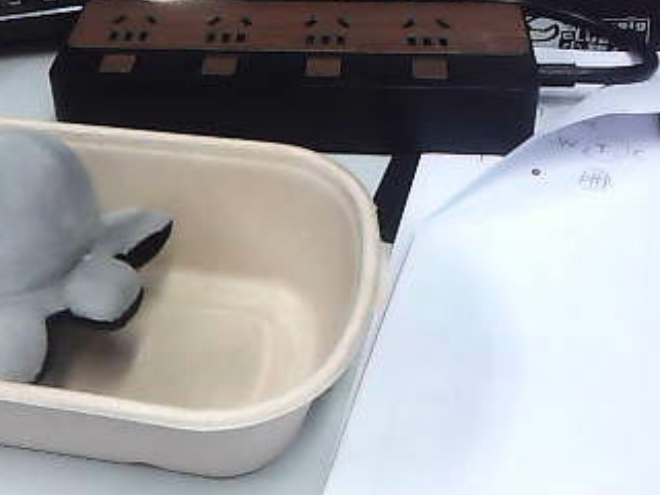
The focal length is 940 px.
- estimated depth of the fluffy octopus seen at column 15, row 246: 10 inches
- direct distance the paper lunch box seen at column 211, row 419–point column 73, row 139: 5 inches
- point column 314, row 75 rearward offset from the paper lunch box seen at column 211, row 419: 6 inches
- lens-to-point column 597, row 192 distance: 14 inches
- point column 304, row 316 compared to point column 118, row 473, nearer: point column 118, row 473
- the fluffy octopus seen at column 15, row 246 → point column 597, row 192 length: 9 inches
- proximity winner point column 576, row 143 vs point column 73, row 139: point column 73, row 139
